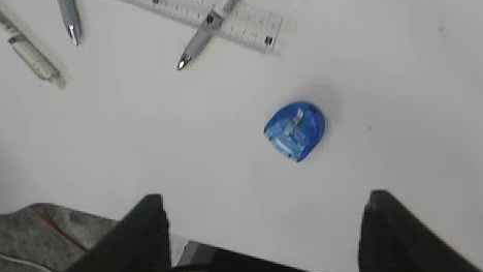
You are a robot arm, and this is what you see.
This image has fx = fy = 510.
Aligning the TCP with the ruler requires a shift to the left.
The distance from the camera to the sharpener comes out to 35 cm.
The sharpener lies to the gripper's right.
